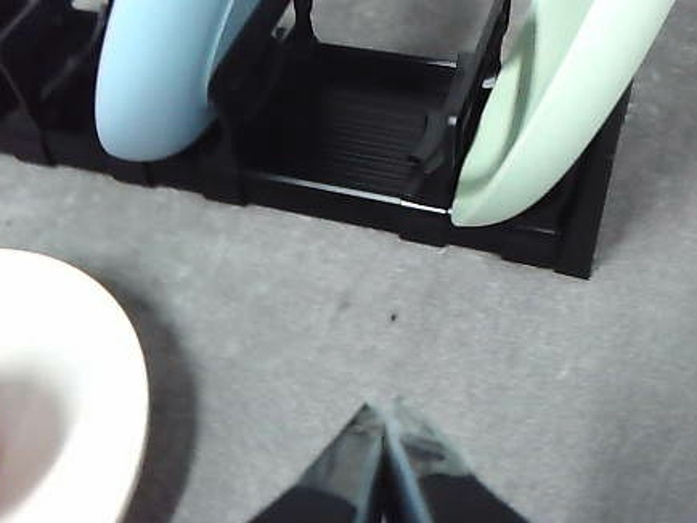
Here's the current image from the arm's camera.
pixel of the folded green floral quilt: No folded green floral quilt in this image
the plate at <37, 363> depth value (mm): 333
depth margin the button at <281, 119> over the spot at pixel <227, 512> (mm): Not in the image
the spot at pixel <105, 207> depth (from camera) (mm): 401
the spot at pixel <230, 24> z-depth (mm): 311
